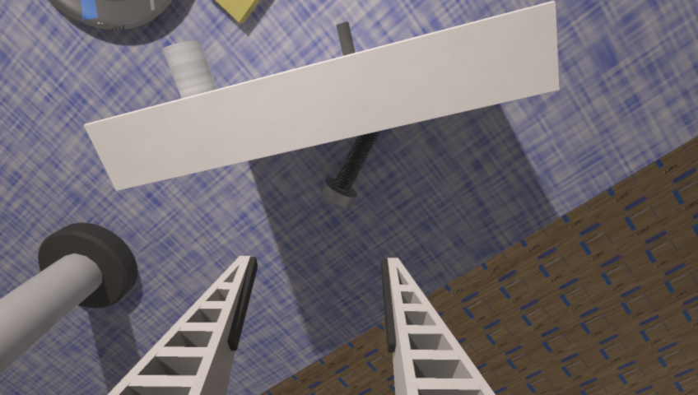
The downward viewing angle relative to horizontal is 68 deg.
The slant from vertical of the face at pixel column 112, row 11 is 69 deg.
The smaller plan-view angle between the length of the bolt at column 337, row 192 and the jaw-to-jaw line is 65 deg.
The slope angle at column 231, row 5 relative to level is 0 deg.
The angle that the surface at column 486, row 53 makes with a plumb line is 90 deg.
